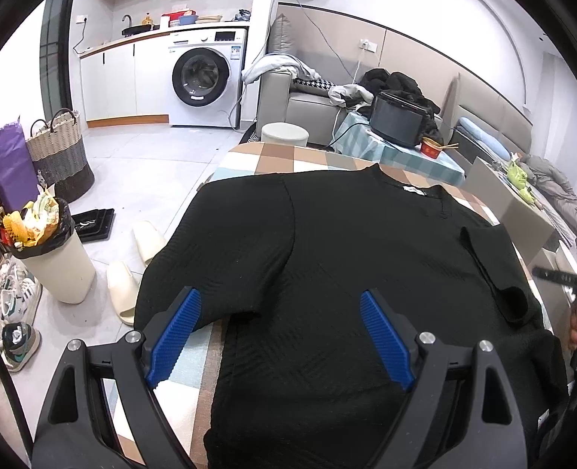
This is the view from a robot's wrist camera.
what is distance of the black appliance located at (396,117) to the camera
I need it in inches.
36.2 in
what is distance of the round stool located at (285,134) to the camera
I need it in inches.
52.2 in
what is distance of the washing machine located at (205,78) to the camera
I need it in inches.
60.8 in
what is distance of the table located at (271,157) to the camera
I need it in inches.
17.6 in
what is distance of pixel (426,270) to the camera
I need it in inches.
10.7 in
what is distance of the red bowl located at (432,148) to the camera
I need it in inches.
38.1 in
